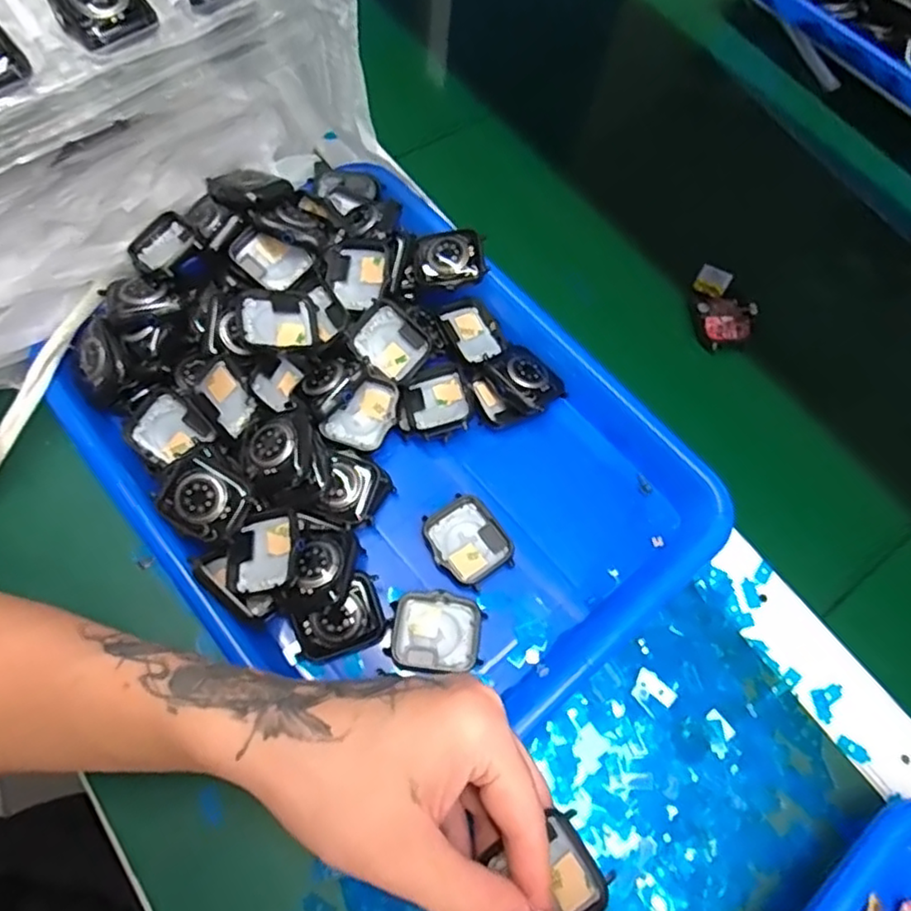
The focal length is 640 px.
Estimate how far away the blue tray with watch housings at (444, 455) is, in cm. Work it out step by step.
Edges: (143, 233), (584, 673)
True size ≈ 34.1 cm
Apparent size = √((584 - 143)² + (673 - 233)²) = 623 px
Distance from the camera = focal length × true size / apparent size = 640 × 34.1 / 623 = 35.0 cm
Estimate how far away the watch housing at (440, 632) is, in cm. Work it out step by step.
Edges: (390, 632), (480, 632)
True size ≈ 4.6 cm
Apparent size = 480 - 390 = 90 px
Distance from the camera = focal length × true size / apparent size = 640 × 4.6 / 90 = 32.7 cm
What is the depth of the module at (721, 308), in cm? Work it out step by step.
Edges: (711, 265), (712, 352)
True size ≈ 5.8 cm
Apparent size = √((712 - 711)² + (352 - 265)²) = 87 px
Distance from the camera = focal length × true size / apparent size = 640 × 5.8 / 87 = 42.7 cm
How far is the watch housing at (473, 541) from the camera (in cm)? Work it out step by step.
Edges: (442, 508), (489, 575)
True size ≈ 4.4 cm
Apparent size = √((489 - 442)² + (575 - 508)²) = 82 px
Distance from the camera = focal length × true size / apparent size = 640 × 4.4 / 82 = 34.3 cm
